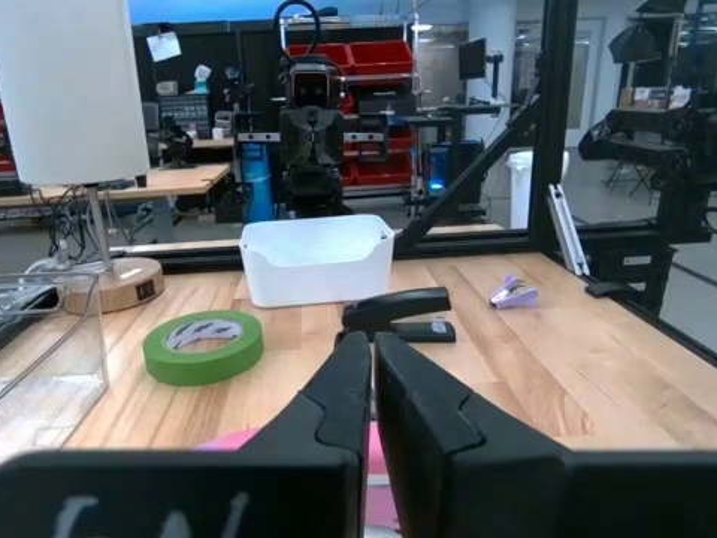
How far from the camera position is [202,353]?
45.3 cm

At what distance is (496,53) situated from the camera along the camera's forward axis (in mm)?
3886

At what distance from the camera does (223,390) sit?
0.435 meters

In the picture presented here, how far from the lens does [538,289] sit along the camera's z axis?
0.598 m

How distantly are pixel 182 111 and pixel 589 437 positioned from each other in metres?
4.783

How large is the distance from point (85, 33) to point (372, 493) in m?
0.552

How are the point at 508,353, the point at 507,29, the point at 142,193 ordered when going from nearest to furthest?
the point at 508,353 < the point at 142,193 < the point at 507,29

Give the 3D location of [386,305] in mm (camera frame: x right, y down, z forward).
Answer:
(28, 39, 519)

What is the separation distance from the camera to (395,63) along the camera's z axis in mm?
4321

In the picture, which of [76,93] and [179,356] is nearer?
[179,356]

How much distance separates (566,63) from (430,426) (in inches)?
30.07

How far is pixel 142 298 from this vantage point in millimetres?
636

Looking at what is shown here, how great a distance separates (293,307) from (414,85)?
420.4cm

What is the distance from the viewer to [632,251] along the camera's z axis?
2.645 feet

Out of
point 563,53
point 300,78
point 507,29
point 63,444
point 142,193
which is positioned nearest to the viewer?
point 63,444

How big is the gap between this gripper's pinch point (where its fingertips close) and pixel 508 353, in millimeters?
414

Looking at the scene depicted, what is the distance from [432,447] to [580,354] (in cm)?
47.3

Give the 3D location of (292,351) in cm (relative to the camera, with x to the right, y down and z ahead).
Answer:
(-7.0, 8.7, 50.3)

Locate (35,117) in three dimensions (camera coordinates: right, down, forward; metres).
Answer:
(-0.367, -0.172, 0.524)

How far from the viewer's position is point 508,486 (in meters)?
0.046

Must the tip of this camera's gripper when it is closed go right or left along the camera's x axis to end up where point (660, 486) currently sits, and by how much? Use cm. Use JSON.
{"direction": "right", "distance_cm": 1.9}

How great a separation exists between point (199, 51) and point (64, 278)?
4510 millimetres

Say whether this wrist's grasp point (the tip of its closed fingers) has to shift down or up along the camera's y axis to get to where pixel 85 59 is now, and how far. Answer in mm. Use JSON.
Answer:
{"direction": "up", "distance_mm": 256}

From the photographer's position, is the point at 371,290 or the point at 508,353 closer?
the point at 508,353

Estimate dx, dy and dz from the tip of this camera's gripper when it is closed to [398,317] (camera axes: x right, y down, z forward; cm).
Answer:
(3.8, 3.2, 41.6)

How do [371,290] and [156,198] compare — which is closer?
[371,290]

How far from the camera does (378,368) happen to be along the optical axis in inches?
3.67
